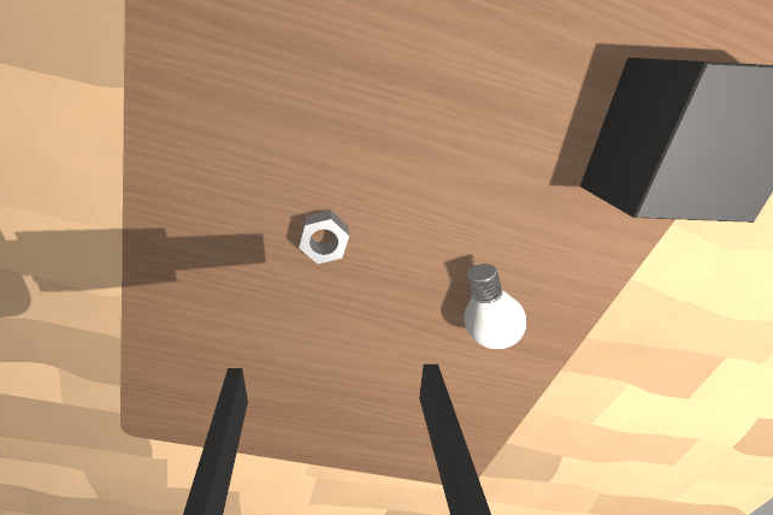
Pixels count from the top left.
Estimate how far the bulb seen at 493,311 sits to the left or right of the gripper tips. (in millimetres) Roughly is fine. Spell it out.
right by ninety-four millimetres

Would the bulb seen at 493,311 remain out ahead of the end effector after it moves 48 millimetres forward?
yes

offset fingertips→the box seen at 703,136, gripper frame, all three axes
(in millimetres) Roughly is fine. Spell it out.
right by one hundred fifty-five millimetres, up by seventy-one millimetres and forward by sixty-four millimetres

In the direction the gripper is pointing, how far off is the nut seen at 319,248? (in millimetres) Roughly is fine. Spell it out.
one hundred four millimetres

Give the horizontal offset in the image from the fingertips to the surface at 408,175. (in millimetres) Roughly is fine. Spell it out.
right by forty-four millimetres

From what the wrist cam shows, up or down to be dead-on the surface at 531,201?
up

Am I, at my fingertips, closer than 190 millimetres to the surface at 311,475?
no

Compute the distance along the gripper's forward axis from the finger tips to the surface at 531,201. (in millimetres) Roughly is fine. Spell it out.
one hundred ten millimetres

